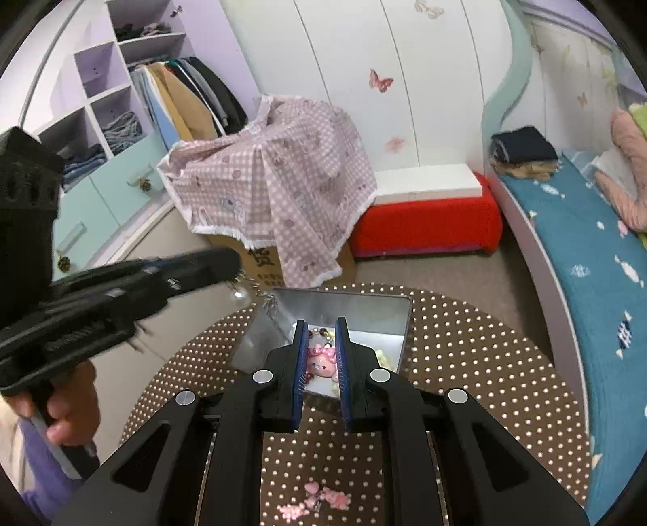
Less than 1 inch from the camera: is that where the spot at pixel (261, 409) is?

no

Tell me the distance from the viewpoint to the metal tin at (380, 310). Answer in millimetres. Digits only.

219

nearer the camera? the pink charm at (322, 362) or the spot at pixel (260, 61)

pink charm at (322, 362)

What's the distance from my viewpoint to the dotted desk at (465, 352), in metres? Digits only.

0.203

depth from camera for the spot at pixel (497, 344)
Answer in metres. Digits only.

0.193

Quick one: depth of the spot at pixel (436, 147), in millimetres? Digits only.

1122

